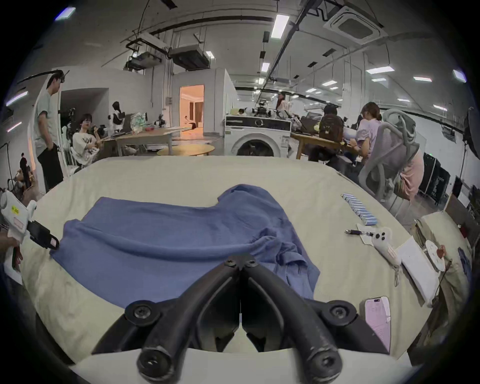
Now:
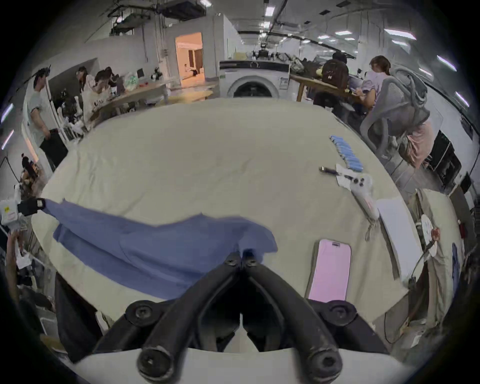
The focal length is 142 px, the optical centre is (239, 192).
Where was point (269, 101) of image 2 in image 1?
[278, 162]
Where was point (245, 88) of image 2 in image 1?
[246, 146]
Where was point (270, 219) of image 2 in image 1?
[319, 294]
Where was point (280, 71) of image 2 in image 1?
[282, 129]
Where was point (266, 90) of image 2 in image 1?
[267, 149]
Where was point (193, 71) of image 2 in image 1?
[192, 124]
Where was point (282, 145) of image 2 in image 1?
[306, 210]
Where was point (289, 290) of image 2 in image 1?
on the gripper
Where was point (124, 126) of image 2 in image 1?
[126, 170]
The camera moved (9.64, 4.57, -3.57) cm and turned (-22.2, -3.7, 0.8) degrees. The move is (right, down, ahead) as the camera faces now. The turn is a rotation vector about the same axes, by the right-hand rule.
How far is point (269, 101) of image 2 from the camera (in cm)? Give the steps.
Same point in image 1: (278, 162)
Lens distortion: too large to triangulate
Depth by eye ~ 77.2 cm
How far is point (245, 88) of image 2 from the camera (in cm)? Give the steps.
Same point in image 1: (246, 146)
Lens distortion: too large to triangulate
Depth by eye ~ 103.3 cm
